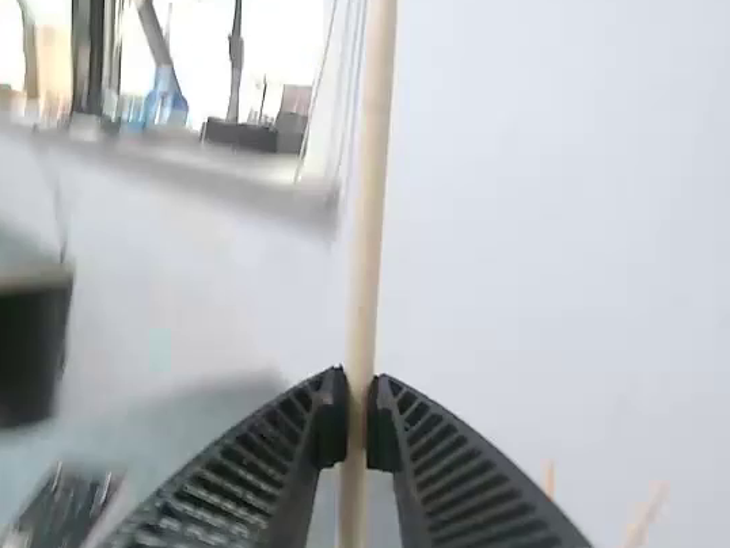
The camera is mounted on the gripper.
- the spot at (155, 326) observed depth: 1062 millimetres
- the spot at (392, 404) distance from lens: 111 millimetres
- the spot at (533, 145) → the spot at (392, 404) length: 471 millimetres
